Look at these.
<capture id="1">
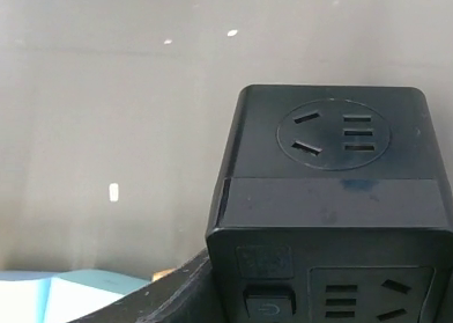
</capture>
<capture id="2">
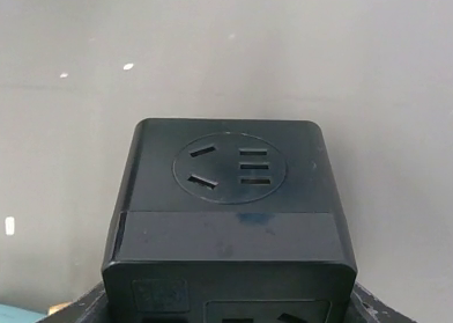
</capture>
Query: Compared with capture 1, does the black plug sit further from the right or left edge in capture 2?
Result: right
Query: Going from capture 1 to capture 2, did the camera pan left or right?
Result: right
